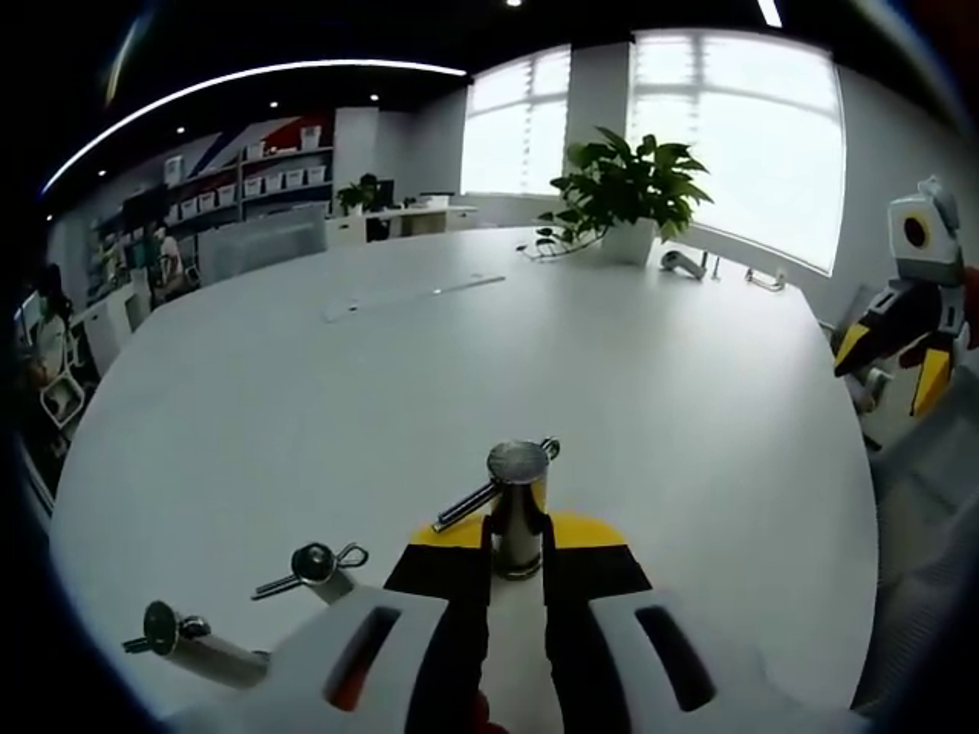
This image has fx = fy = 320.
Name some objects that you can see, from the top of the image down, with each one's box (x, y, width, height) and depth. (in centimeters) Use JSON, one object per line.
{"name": "white storage bin", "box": [300, 125, 21, 26], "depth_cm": 306.3}
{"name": "green potted plant", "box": [537, 127, 174, 139], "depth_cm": 64.0}
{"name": "white storage bin", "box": [306, 165, 20, 20], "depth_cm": 341.9}
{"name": "white storage bin", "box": [265, 171, 20, 22], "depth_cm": 303.7}
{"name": "green potted plant", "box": [337, 173, 41, 43], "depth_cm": 252.3}
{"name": "white desk", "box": [327, 205, 150, 41], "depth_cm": 324.3}

